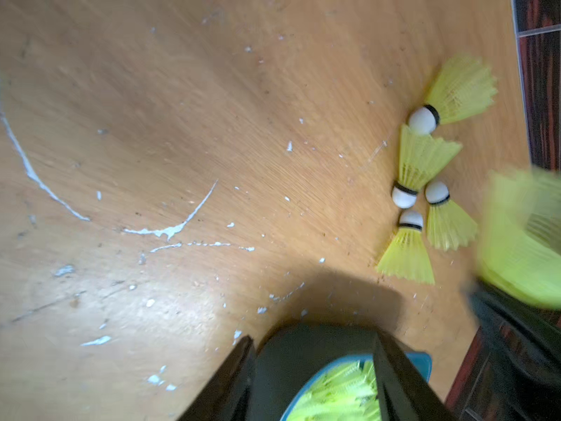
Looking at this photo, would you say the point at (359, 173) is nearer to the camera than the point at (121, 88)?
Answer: no
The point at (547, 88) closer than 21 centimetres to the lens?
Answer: no
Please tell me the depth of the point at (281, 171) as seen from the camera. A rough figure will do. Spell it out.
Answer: nineteen centimetres
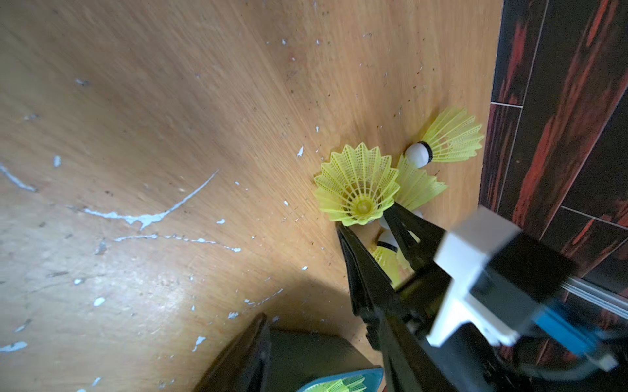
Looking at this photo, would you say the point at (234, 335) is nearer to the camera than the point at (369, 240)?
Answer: yes
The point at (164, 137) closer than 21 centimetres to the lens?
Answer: yes
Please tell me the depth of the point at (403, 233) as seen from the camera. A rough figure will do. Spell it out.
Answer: twenty-one centimetres
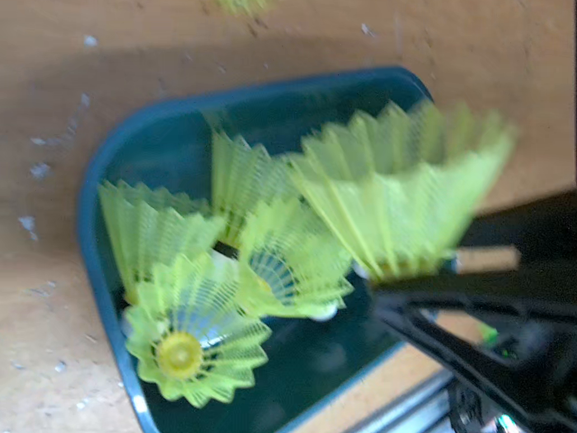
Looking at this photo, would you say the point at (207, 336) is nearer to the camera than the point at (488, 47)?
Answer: yes
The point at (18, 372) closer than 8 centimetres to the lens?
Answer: no
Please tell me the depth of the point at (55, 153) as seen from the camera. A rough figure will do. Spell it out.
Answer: nineteen centimetres
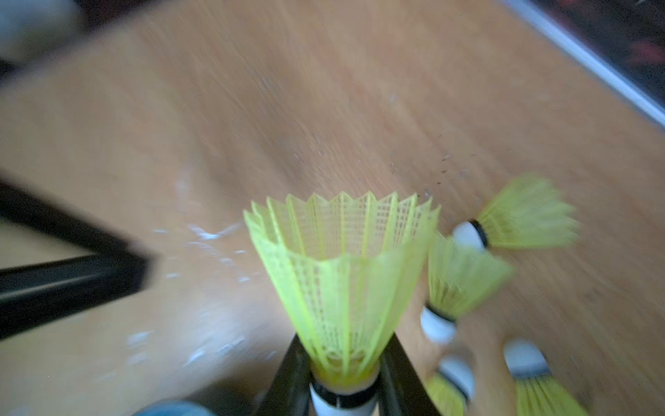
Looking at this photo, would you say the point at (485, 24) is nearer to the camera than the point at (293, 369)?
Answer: no
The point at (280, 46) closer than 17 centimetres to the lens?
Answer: no
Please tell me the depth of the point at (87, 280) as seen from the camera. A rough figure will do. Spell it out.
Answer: eight centimetres
